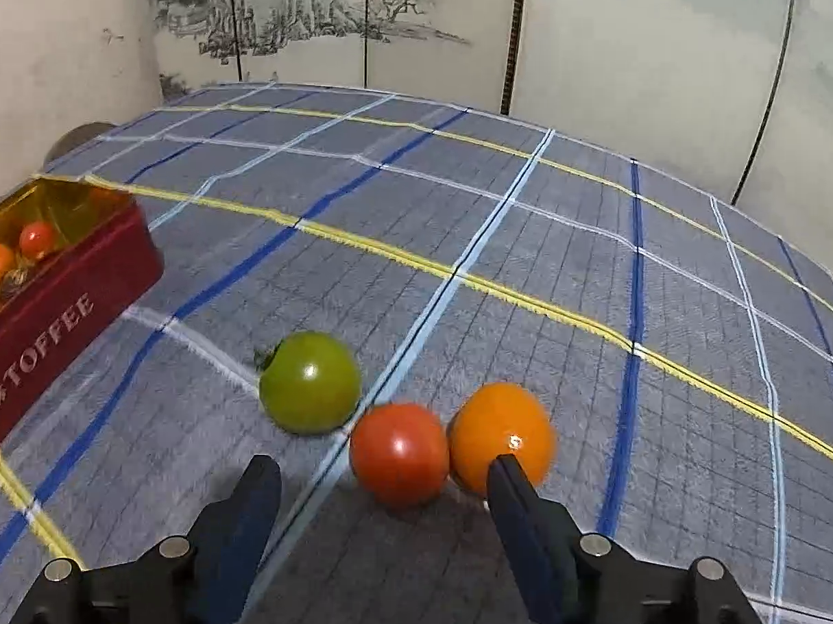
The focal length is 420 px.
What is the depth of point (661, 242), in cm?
27.1
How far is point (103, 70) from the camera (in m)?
1.132
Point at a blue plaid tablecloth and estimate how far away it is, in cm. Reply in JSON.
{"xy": [591, 314], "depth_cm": 21.0}
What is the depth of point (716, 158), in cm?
54.2
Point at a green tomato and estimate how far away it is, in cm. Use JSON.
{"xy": [309, 381], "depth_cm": 14.3}
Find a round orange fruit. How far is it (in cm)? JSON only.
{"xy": [500, 437], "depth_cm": 12.7}
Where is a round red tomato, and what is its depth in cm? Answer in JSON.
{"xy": [400, 453], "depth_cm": 12.7}
